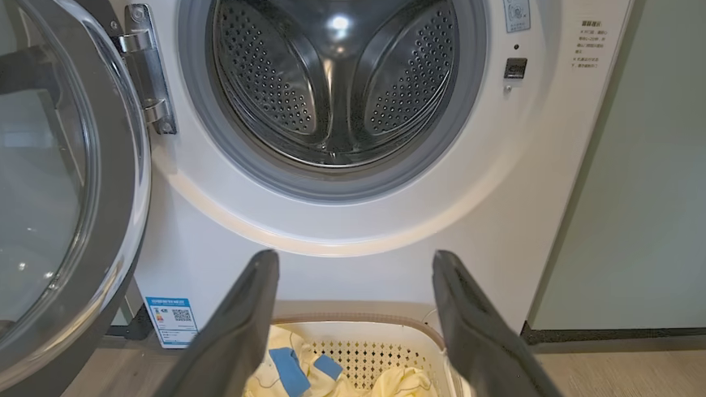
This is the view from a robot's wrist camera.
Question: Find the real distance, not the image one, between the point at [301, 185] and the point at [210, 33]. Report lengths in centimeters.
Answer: Roughly 20.4 cm

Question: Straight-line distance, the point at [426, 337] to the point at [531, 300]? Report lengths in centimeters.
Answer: Roughly 18.0 cm

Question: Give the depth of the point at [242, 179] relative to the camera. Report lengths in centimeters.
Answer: Roughly 51.5 cm

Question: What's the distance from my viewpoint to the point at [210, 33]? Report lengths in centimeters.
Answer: Roughly 42.4 cm

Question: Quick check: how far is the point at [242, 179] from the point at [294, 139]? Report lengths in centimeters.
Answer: Roughly 8.5 cm

